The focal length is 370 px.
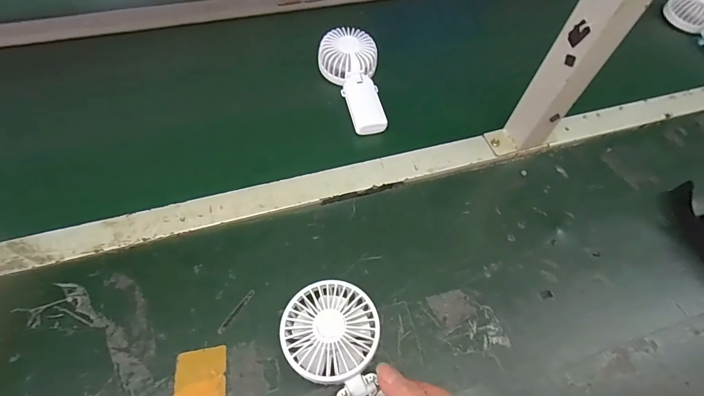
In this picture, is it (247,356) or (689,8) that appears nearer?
(247,356)

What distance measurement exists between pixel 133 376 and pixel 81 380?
45mm

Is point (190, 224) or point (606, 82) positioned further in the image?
point (606, 82)

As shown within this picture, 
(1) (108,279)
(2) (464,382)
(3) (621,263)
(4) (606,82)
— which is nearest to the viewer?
(2) (464,382)

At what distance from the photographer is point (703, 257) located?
0.418 meters

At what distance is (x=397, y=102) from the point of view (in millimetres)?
624

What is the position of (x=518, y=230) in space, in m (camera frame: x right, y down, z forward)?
(0.201, 0.039, 0.442)

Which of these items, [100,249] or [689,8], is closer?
[100,249]

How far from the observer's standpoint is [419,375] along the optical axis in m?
0.350

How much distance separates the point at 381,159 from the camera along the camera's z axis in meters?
0.475

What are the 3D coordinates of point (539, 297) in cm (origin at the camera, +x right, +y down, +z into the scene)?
(20.3, 10.8, 39.8)

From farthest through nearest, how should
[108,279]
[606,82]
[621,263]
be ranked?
[606,82]
[621,263]
[108,279]

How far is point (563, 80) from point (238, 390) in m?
0.453

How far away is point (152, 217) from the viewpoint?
41.5 cm

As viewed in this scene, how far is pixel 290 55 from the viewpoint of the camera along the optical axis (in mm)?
677

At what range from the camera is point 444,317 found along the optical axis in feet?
1.252

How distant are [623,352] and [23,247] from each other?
63.0 centimetres

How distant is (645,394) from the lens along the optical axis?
34.8cm

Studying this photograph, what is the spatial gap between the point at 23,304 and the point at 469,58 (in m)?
0.660

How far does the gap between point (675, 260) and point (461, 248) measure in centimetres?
24.8

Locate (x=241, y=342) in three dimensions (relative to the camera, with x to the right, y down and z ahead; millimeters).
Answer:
(-109, 141, 359)

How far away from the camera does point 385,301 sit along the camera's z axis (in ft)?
1.271

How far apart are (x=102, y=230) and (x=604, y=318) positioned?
21.61 inches
